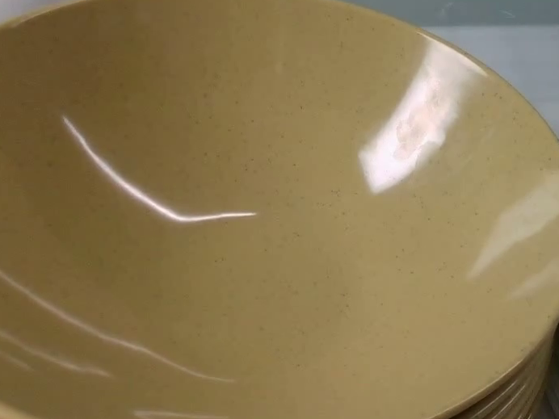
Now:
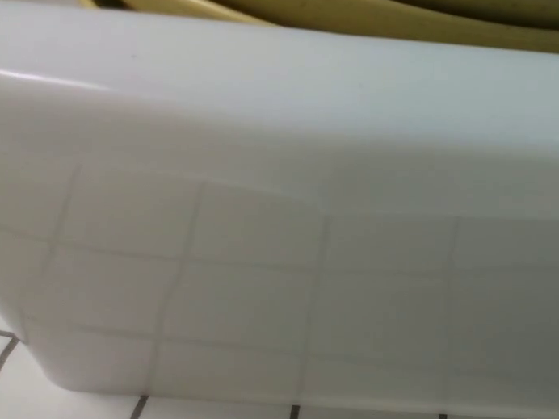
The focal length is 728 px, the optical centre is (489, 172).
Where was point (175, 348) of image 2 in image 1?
out of view
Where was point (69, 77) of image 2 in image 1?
out of view
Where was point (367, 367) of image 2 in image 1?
out of view
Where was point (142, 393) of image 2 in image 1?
out of view
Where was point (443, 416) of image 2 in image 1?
out of view
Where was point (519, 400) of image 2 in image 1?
out of view
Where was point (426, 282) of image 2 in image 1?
out of view
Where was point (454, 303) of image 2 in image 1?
out of view
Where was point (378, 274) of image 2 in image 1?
out of view
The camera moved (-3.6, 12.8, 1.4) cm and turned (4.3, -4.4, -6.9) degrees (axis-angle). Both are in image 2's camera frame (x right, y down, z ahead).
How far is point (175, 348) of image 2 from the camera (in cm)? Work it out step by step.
Same point in image 1: out of view, so can't triangulate
Depth by eye ≈ 21.2 cm
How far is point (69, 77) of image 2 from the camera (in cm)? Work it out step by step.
Same point in image 1: out of view, so can't triangulate
Depth by eye ≈ 12.6 cm
